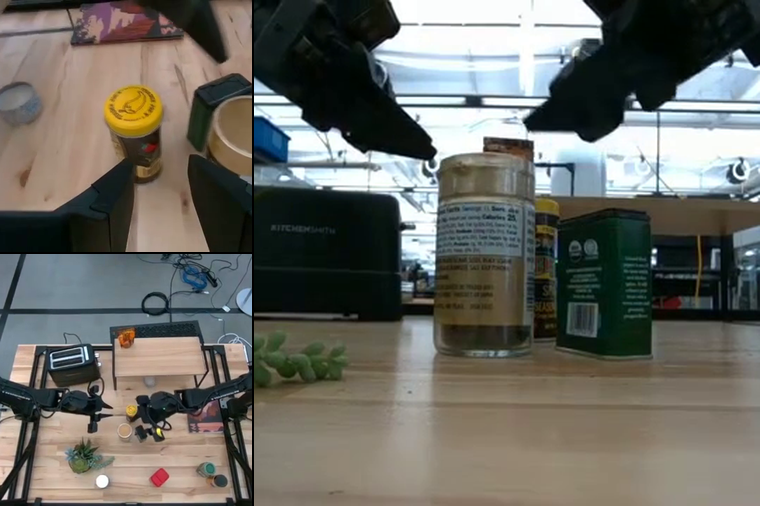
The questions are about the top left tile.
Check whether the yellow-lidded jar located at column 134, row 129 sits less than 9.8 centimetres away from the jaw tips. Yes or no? Yes
